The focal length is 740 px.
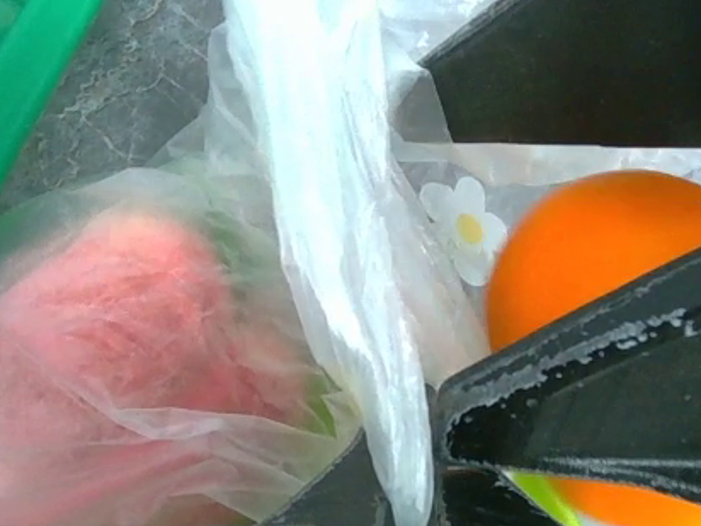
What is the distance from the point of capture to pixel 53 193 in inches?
7.81

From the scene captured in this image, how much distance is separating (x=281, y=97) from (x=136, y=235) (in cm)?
7.2

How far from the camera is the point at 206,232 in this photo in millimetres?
180

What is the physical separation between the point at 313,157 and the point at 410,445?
1.83 inches

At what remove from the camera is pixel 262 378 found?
16.4 centimetres

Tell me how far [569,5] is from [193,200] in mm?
98

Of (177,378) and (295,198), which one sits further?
(177,378)

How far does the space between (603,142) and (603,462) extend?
0.291 ft

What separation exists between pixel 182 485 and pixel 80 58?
0.134 m

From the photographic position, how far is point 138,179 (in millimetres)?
195

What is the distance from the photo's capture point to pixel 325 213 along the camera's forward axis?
0.381 ft

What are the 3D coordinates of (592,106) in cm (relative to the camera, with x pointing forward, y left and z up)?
(15.5, -5.2, 3.3)

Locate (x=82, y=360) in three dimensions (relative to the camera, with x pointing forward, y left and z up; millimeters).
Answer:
(161, 56, -21)

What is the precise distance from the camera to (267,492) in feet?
0.514

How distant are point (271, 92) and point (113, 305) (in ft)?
0.236

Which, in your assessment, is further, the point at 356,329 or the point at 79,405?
the point at 79,405

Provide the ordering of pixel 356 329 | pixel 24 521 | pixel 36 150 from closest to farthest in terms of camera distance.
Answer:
pixel 356 329 < pixel 24 521 < pixel 36 150

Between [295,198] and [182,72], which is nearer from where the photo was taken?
[295,198]

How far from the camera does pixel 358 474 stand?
0.097 m

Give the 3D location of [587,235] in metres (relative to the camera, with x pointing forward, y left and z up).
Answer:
(0.138, -0.045, 0.005)

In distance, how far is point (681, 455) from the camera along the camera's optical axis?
93 mm

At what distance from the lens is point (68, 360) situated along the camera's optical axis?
16.1 cm

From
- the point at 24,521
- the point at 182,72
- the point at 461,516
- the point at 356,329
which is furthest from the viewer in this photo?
the point at 182,72
